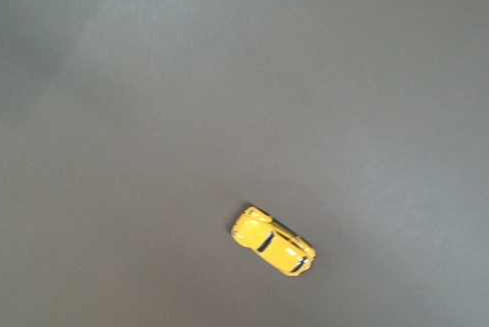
Q1. What's the grasp width for the yellow beetle car at pixel x=256, y=231?
[A] 4.6 cm
[B] 2.8 cm
A1. A

Q2. Actual length of the yellow beetle car at pixel x=256, y=231, please.
[A] 5.6 cm
[B] 19.0 cm
[C] 3.0 cm
[D] 10.3 cm
A2. D

